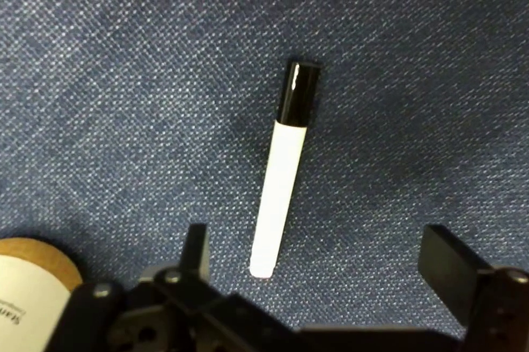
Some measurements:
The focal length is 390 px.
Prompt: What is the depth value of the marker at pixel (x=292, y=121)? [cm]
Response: 20.5

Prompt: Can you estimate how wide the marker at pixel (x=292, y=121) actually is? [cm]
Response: 1.6

